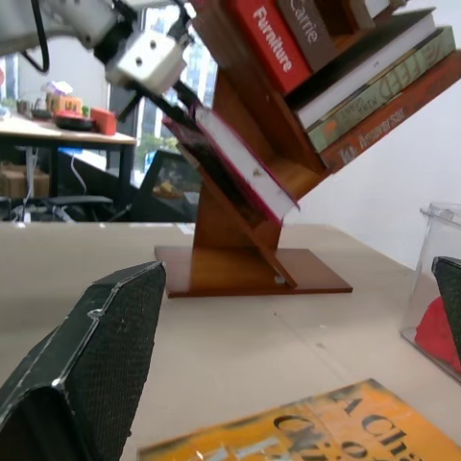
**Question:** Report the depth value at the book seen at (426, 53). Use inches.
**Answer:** Close to 19.7 inches.

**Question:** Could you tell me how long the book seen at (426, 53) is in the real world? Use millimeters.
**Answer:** My estimate is 243 millimeters.

